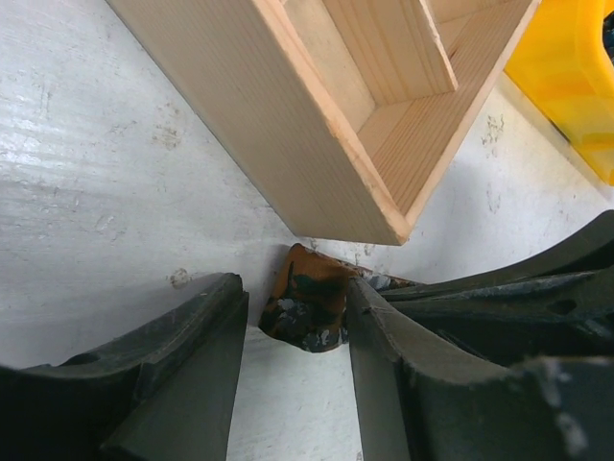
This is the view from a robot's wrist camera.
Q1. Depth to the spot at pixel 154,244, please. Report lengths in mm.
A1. In this image, the depth of the spot at pixel 154,244 is roughly 132 mm.

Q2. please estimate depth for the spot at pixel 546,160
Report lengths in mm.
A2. The z-distance from the camera to the spot at pixel 546,160 is 367 mm.

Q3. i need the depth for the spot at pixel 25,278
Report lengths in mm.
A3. The distance between the lens and the spot at pixel 25,278 is 109 mm.

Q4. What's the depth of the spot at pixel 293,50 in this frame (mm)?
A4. In this image, the depth of the spot at pixel 293,50 is roughly 98 mm.

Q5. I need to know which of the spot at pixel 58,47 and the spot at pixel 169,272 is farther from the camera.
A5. Of the pair the spot at pixel 58,47 and the spot at pixel 169,272, the one farther out is the spot at pixel 169,272.

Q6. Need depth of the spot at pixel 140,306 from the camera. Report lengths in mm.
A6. The distance from the camera to the spot at pixel 140,306 is 130 mm.

